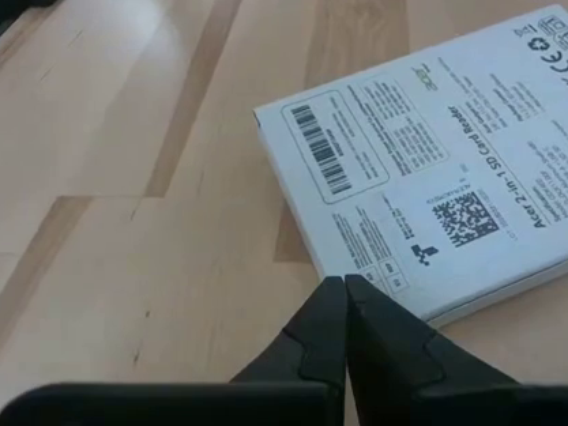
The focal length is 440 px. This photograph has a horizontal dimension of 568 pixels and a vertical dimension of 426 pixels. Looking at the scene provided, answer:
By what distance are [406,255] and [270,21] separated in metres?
0.126

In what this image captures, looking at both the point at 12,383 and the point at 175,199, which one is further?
the point at 175,199

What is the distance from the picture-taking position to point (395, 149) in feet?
0.429

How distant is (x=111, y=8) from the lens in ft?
0.679

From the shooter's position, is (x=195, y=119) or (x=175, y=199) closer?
(x=175, y=199)

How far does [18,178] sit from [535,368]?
15.2cm

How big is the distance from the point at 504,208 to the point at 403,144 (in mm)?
34

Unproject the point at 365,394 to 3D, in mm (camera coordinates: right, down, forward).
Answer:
(15, 34, 82)

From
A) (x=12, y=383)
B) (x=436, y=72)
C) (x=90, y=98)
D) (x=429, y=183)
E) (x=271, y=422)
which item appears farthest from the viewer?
(x=90, y=98)

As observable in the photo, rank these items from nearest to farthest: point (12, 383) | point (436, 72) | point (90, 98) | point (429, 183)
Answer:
point (12, 383), point (429, 183), point (436, 72), point (90, 98)

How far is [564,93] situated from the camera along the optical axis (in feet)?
0.443

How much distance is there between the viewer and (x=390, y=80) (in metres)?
0.147

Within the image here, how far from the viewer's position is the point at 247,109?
15.8cm

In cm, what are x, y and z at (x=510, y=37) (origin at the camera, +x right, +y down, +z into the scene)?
(7.9, -6.1, 15.1)

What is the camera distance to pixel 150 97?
0.164 metres

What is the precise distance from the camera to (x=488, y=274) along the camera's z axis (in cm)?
10.6

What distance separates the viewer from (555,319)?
0.362 feet

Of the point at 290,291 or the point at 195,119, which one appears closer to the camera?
the point at 290,291

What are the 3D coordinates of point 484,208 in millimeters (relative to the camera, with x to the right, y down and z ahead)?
(53, -1, 116)

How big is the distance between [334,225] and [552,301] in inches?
2.42

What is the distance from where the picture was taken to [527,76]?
0.462 feet

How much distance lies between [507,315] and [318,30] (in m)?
0.130

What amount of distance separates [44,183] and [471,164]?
0.126m
